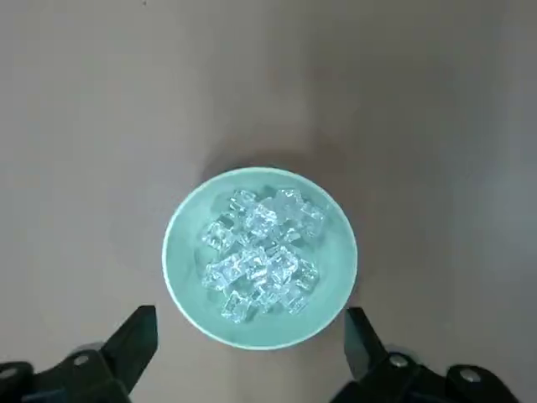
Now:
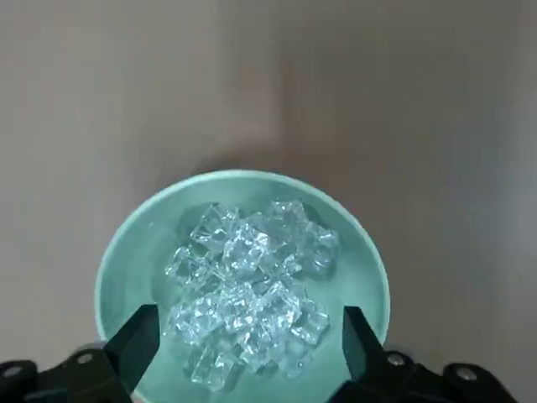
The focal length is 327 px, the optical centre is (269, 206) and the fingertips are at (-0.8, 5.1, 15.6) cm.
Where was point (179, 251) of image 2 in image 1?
[212, 225]
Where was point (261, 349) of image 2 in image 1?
[271, 293]
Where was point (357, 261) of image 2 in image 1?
[338, 231]
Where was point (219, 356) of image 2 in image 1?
[241, 297]
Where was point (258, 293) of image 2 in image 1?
[268, 255]
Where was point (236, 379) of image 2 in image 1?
[253, 314]
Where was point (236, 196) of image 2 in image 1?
[254, 185]
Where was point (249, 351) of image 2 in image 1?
[263, 294]
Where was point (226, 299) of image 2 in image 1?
[246, 257]
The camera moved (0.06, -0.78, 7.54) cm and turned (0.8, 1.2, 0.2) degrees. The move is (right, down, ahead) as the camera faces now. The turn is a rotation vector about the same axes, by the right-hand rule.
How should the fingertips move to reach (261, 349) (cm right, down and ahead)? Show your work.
Same point in image 1: (271, 293)
Lens distortion: small
Corrected for the turn = (271, 293) rotated by (-0.8, -1.2, -0.2) degrees = (264, 298)
Parallax in y = 298 − 349 = -51 px
Pixels from centre = 298 − 206 = 92 px
Depth = (focal length × move down − pixels from centre × move ahead) / parallax = (327 × (-0.78) − 92 × 7.54) / (-51) = (-255.06 − 693.68) / (-51) = -948.74 / (-51) = 18.6 cm
Right of the camera = (x − centre x) × depth / focal length = (261 − 269) × 18.6 / 327 = -0.5 cm
Down from the camera = (y − centre y) × depth / focal length = (349 − 206) × 18.6 / 327 = 8.1 cm
Offset = (right, down, depth) − fingertips = (-0.5, 8.1, 18.6) − (-0.8, 5.1, 15.6) = (0.3, 3.0, 3.0) cm
Between the fingers? no
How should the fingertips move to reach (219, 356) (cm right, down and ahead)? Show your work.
Same point in image 1: (241, 297)
Lens distortion: small
Corrected for the turn = (241, 297) rotated by (-0.8, -1.2, -0.2) degrees = (234, 302)
Parallax in y = 302 − 356 = -54 px
Pixels from centre = 302 − 206 = 96 px
Depth = (focal length × move down − pixels from centre × move ahead) / parallax = (327 × (-0.78) − 96 × 7.54) / (-54) = (-255.06 − 723.84) / (-54) = -978.9 / (-54) = 18.1 cm
Right of the camera = (x − centre x) × depth / focal length = (219 − 269) × 18.1 / 327 = -2.8 cm
Down from the camera = (y − centre y) × depth / focal length = (356 − 206) × 18.1 / 327 = 8.3 cm
Offset = (right, down, depth) − fingertips = (-2.8, 8.3, 18.1) − (-0.8, 5.1, 15.6) = (-2.0, 3.2, 2.5) cm
Between the fingers? no
